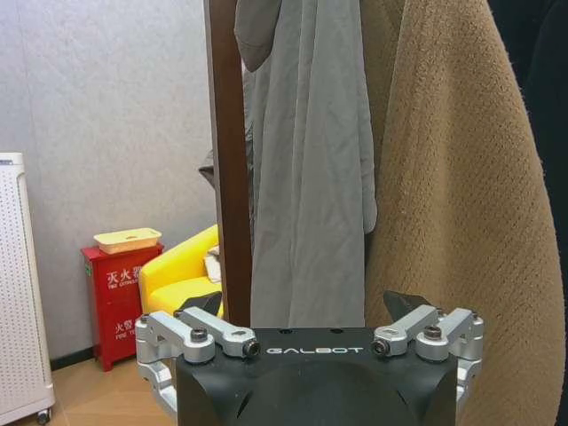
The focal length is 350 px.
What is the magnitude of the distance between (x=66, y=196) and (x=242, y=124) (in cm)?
160.4

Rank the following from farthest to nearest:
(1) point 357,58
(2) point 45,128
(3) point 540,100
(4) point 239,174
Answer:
(2) point 45,128, (4) point 239,174, (3) point 540,100, (1) point 357,58

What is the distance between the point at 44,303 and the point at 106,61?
4.007 ft

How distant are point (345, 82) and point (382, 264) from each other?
5.13 inches

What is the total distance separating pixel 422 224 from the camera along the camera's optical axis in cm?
24.8

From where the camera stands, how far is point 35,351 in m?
1.29

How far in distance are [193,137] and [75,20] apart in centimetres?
77.1

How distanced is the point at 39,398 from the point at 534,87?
1723mm

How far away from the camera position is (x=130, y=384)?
1.53 meters

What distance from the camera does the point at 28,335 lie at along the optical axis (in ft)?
4.18

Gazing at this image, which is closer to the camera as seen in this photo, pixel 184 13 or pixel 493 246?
pixel 493 246

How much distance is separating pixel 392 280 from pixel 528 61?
0.25m

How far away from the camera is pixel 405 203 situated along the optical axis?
0.25 meters

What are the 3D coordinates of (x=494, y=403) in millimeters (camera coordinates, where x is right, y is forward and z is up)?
(155, 256, -138)

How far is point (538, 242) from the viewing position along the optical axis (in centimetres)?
24.4

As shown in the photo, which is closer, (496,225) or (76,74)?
(496,225)

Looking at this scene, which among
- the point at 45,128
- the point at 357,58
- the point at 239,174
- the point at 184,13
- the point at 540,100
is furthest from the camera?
the point at 184,13

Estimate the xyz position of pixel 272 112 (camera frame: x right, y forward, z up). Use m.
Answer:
(-0.014, 0.352, 0.106)

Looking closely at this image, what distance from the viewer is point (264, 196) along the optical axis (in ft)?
1.22

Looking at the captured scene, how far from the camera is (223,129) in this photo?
42.5cm

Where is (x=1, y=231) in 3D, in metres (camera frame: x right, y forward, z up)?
(-0.984, 1.196, -0.047)

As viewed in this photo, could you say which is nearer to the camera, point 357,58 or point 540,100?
point 357,58

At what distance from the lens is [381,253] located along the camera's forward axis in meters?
0.26
